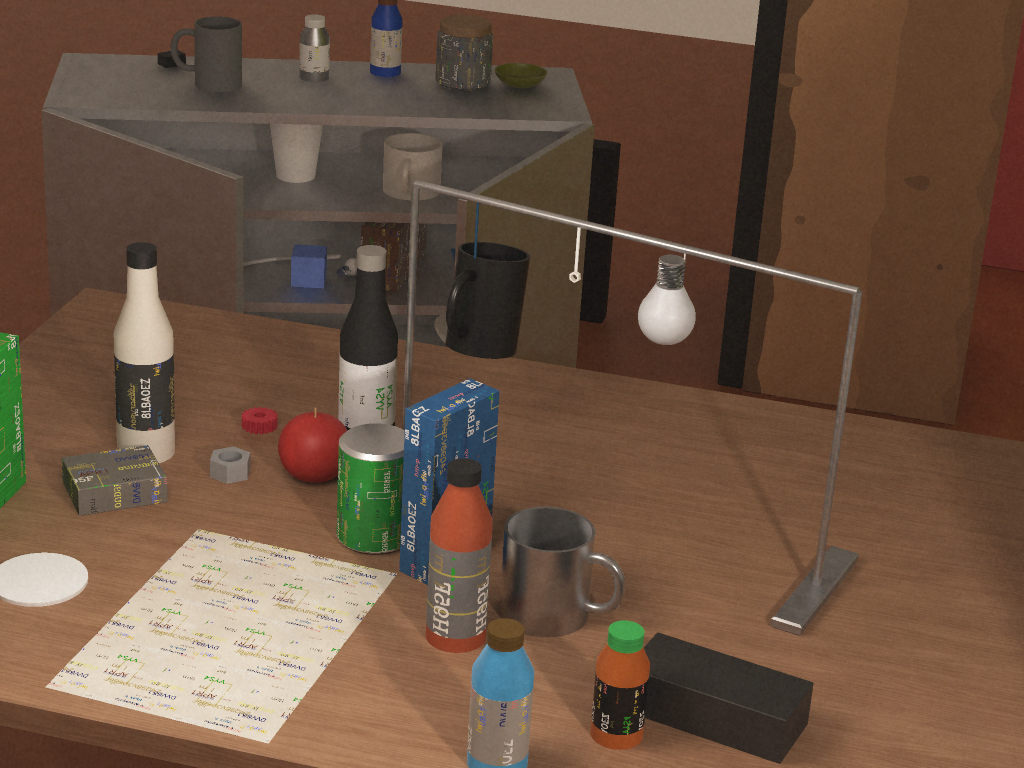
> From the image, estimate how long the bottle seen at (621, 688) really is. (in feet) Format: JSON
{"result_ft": 0.4}
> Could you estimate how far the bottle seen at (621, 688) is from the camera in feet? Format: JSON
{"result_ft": 5.7}
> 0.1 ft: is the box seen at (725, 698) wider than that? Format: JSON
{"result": true}
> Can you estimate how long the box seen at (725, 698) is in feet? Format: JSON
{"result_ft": 0.5}
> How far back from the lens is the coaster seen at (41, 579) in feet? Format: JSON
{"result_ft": 6.3}
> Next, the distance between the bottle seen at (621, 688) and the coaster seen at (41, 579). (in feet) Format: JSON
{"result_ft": 1.9}
